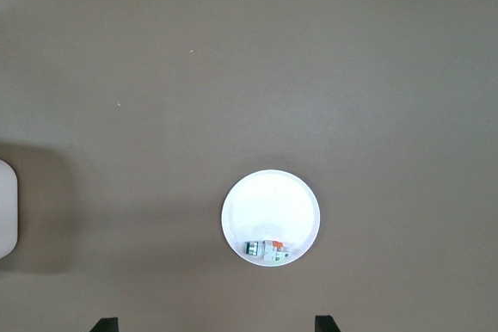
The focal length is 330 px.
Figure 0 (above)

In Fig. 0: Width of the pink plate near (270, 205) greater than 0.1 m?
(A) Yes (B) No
(A)

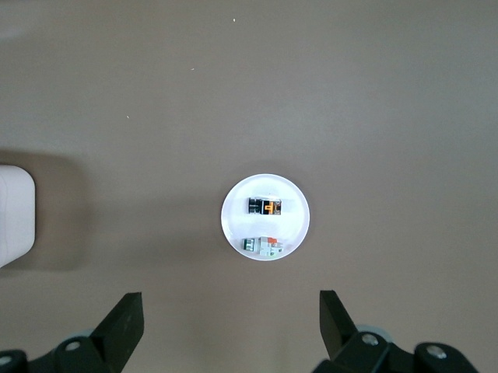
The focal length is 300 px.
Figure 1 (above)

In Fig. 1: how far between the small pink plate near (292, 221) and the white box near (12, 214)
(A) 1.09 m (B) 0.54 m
(B)

